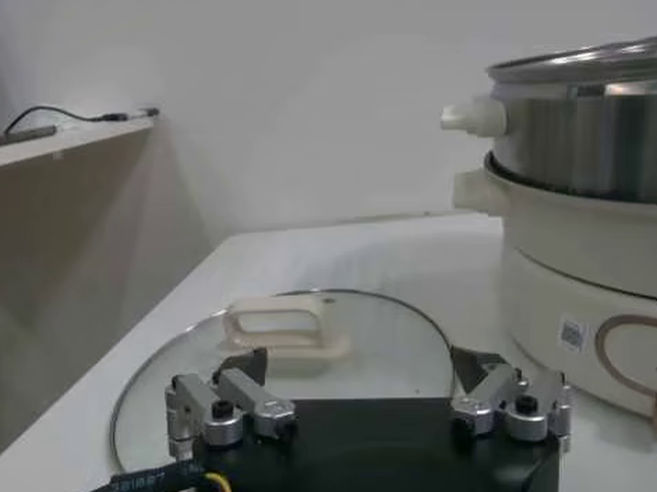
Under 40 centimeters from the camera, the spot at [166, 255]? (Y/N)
N.

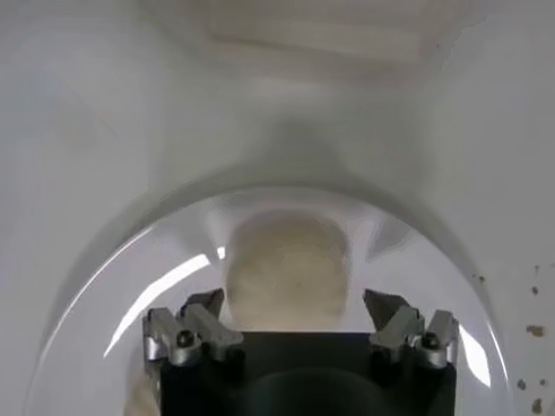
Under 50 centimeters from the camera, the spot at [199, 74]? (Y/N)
Y.

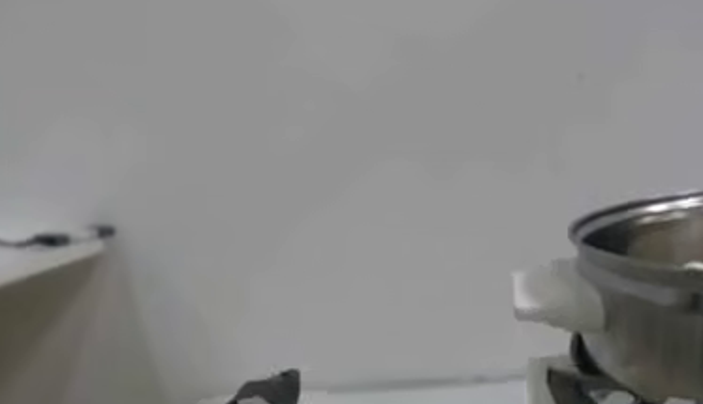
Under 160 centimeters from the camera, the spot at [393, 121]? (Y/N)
Y.

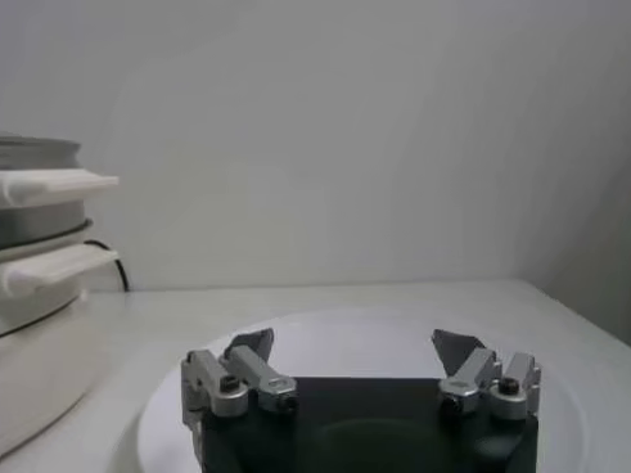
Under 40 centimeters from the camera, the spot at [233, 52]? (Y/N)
N.

